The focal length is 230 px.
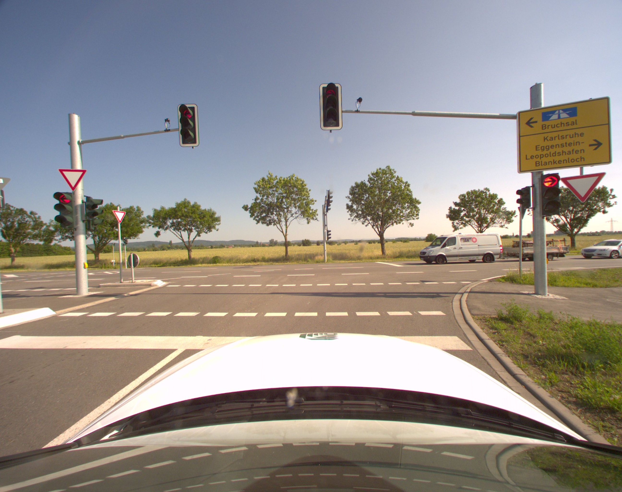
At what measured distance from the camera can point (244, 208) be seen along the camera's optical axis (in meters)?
31.1

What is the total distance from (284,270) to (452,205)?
99.2ft

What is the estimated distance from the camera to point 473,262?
18.3 metres

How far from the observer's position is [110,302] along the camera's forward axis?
6691 mm

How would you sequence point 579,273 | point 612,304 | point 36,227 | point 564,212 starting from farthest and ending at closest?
point 36,227 > point 564,212 > point 579,273 > point 612,304

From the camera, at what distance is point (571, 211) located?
32.5 metres

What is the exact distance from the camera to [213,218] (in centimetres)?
3645

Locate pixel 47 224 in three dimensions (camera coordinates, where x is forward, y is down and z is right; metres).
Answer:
(38.37, -3.23, -44.24)

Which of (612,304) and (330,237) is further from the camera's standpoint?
(330,237)

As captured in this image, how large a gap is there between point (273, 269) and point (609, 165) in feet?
51.3

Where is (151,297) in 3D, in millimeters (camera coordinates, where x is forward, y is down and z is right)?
(7275, 1632, -5111)

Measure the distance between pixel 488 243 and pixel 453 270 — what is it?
276 inches

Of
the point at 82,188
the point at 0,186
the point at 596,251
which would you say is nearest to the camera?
the point at 0,186

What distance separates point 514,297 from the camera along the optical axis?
6.41 meters

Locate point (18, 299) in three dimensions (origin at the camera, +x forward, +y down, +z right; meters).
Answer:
(7.63, 1.77, -9.75)

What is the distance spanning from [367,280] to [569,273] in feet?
29.6

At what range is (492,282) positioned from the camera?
8.72m

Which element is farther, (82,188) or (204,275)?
(204,275)

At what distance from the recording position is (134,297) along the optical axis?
24.3 ft

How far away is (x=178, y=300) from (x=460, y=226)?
39892 millimetres

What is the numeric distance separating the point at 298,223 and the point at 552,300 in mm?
28050

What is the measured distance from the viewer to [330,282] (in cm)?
968

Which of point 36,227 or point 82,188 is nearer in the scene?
point 82,188
